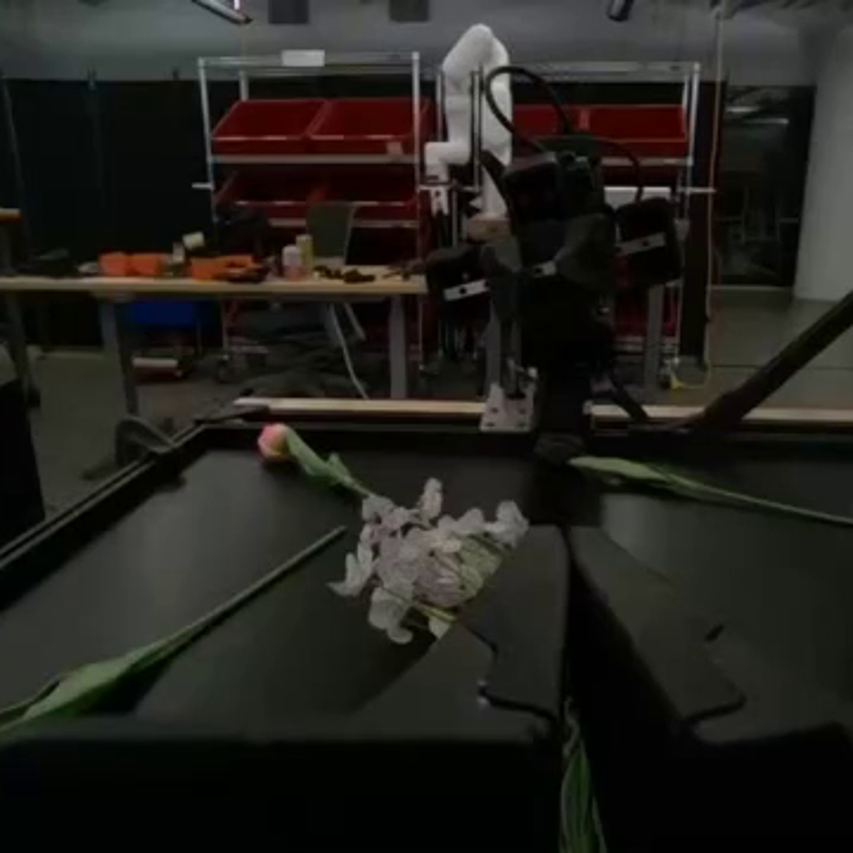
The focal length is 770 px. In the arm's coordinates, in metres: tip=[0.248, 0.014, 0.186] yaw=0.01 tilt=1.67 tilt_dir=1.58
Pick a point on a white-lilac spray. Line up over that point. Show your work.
White-lilac spray: at (427, 558)
Where the gripper would land: below the picture
Error right in the picture ≈ -0.053 m
Error up in the picture ≈ 0.311 m
Picture right, in the arm's axes = (cos(yaw), sin(yaw)) = (cos(0.01), sin(0.01)) = (1.000, 0.010)
Picture up, in the arm's axes = (-sin(yaw), cos(yaw)) = (-0.010, 1.000)
Move = error right × picture right + error up × picture up = -0.053 × (1.000, 0.010) + 0.311 × (-0.010, 1.000) = (-0.056, 0.310) m
Target = tip + move = (0.248, 0.014) + (-0.056, 0.310) = (0.192, 0.324) m
Length of the move = √((-0.056)² + 0.310²) = 0.315 m
Lined up before the move (within 0.02 m)? 0.315 ≥ 0.02, so no
